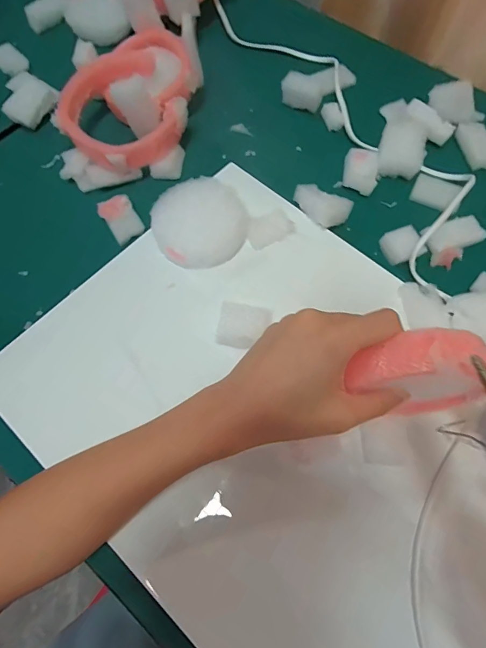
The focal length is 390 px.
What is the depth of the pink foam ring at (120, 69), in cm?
39.8
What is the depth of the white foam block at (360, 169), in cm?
38.8
